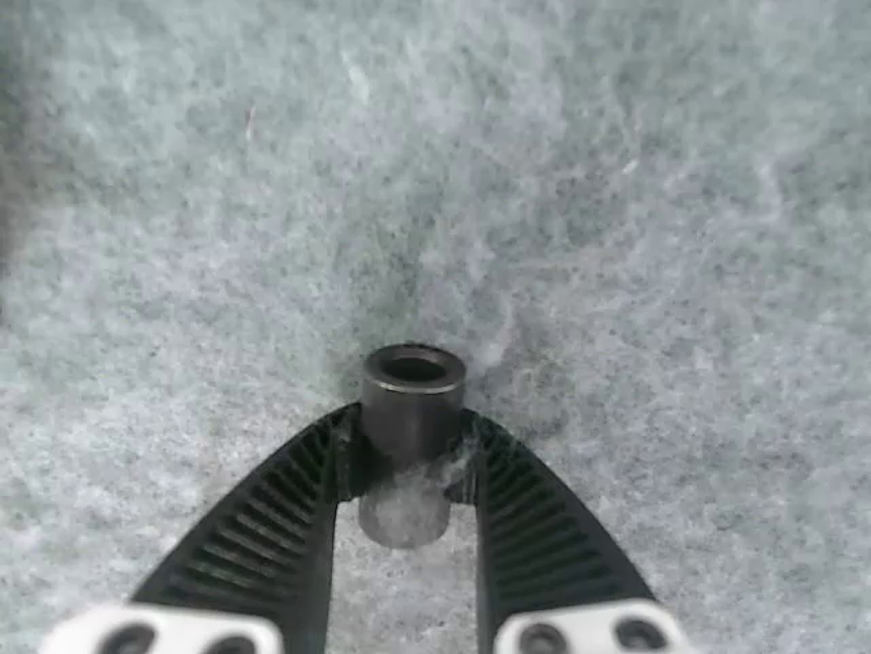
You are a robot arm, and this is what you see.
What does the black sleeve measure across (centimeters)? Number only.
1.8

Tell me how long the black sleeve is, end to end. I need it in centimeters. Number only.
3.9

